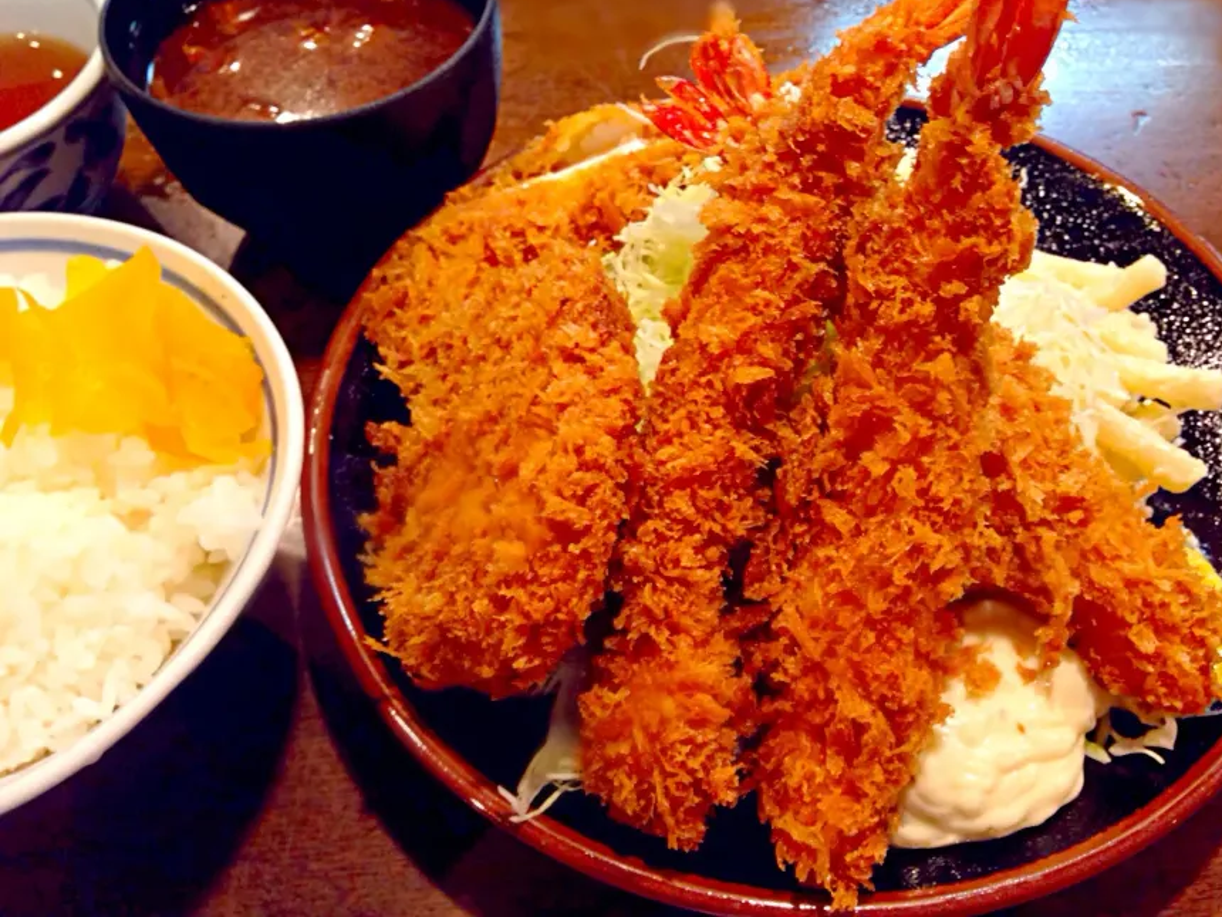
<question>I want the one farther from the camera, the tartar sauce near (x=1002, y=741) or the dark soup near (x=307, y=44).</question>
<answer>The dark soup.</answer>
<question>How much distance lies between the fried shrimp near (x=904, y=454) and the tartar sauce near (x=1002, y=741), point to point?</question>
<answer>Around 70 millimeters.</answer>
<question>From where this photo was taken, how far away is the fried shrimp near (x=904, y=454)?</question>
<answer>Around 305 millimeters.</answer>
